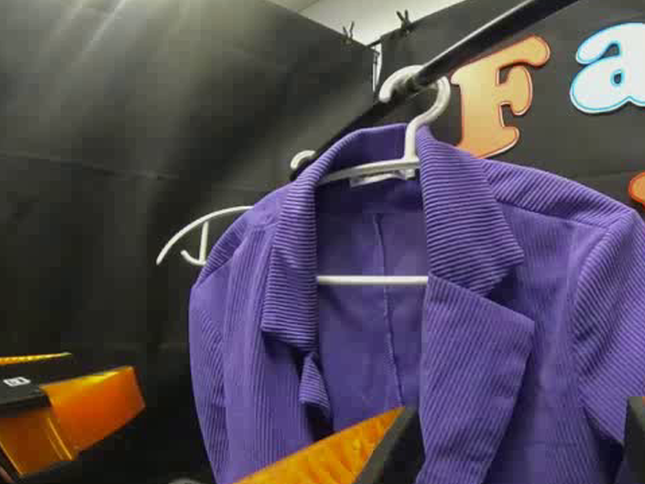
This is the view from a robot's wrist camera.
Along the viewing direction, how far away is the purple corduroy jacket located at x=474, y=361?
about 26.6 centimetres
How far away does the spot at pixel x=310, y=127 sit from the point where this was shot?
about 120.7 centimetres
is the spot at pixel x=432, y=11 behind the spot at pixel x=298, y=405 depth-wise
yes
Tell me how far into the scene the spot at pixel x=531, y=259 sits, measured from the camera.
about 28.7 centimetres
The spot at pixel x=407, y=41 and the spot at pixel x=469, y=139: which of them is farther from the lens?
the spot at pixel x=407, y=41
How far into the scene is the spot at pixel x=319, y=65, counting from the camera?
about 124.8 centimetres
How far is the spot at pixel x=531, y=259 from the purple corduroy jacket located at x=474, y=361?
about 9.7 centimetres
